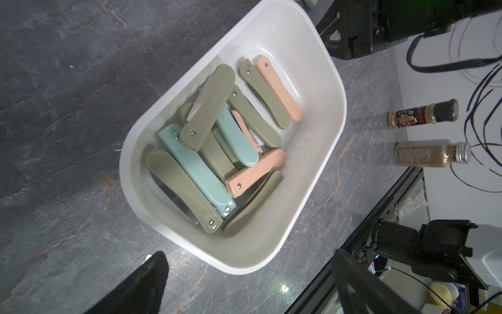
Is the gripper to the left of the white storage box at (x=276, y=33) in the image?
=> Yes.
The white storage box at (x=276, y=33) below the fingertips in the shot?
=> No.
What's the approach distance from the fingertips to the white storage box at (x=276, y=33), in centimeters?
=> 19.2 cm.
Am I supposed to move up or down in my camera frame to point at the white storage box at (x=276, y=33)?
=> Up.
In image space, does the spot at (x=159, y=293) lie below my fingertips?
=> Yes.
